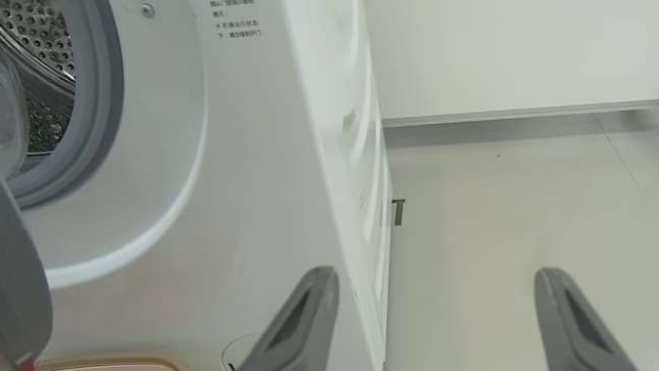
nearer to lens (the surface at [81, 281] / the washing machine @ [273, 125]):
the washing machine @ [273, 125]
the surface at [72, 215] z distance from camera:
46.2 cm
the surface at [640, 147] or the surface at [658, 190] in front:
the surface at [658, 190]
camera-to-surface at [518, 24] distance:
88.6 cm
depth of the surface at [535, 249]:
72.7 cm
